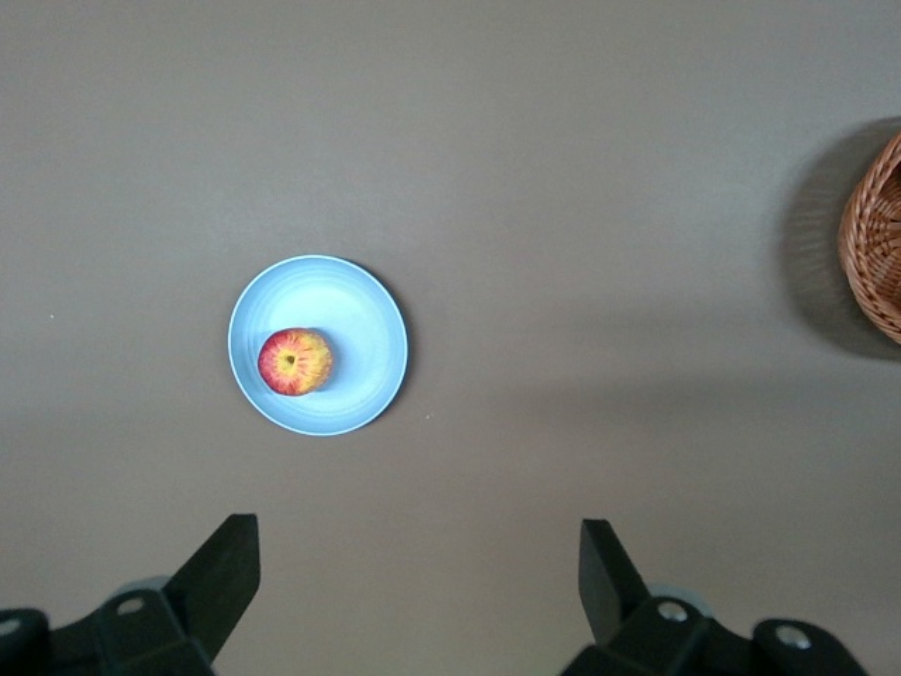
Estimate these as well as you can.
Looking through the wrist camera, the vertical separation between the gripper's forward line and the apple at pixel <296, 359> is eleven millimetres up.
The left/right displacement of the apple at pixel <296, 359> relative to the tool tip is one hundred fifty-four millimetres left.
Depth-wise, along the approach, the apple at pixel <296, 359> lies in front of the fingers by three hundred ninety-nine millimetres.
